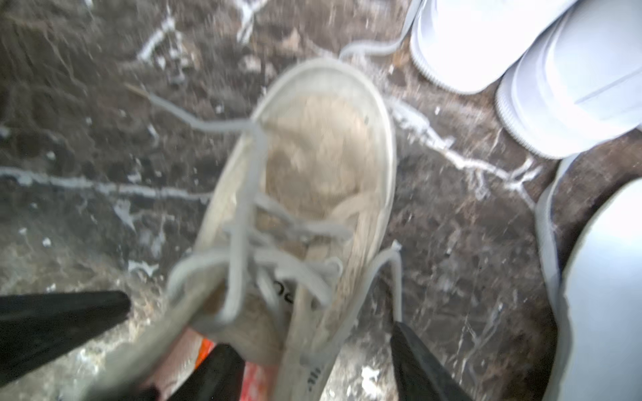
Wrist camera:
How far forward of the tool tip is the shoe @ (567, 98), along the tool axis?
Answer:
Approx. 8.3 cm.
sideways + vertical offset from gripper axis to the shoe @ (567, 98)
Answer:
Right 14.5 cm and up 8.2 cm.
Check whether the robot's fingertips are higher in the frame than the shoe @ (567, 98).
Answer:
No.
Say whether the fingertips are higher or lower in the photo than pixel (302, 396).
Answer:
Higher.
